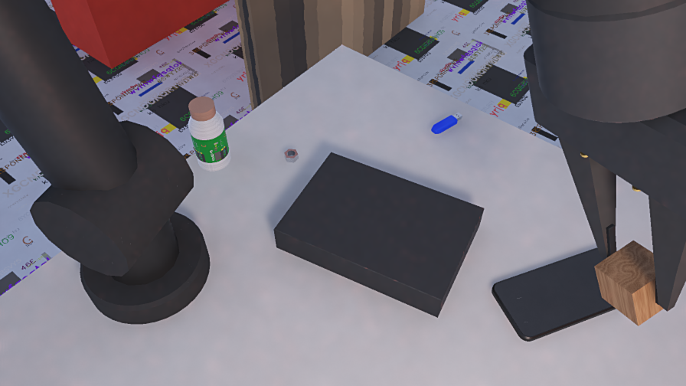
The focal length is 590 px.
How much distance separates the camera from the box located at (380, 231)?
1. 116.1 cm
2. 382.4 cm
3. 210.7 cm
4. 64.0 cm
4
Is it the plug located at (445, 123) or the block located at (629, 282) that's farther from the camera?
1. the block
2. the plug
2
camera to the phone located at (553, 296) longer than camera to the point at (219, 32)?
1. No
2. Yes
1
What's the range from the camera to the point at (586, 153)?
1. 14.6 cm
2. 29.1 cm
2
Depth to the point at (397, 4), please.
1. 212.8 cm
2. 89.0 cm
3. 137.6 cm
1
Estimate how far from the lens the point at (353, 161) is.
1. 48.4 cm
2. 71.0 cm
2
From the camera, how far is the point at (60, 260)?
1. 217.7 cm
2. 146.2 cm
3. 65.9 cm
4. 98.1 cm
3
